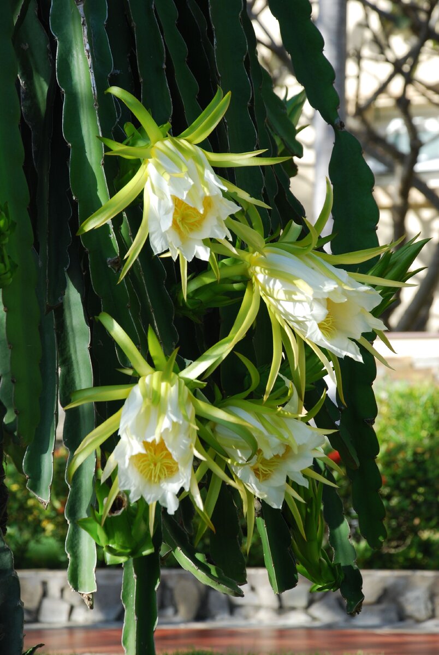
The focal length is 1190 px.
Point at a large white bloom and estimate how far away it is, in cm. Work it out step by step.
Position in the image: (156, 440)
Edge pixels: (152, 501), (161, 372)
Size in pixels = sqrt((161 - 152)^2 + (501 - 372)^2) = 129 px
Physical size ≈ 16.8 cm
Depth = focal length * physical size / size in pixels = 1190 * 16.8 / 129 = 155.0 cm
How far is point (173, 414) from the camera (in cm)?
152.6
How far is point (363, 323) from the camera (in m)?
1.67
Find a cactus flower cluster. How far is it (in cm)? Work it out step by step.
Position in the image: (187, 392)
Edge pixels: (217, 94), (249, 539)
Size in pixels = sqrt((249 - 217)^2 + (539 - 94)^2) = 446 px
Physical size ≈ 61.4 cm
Depth = focal length * physical size / size in pixels = 1190 * 61.4 / 446 = 163.8 cm
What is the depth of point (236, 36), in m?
2.11
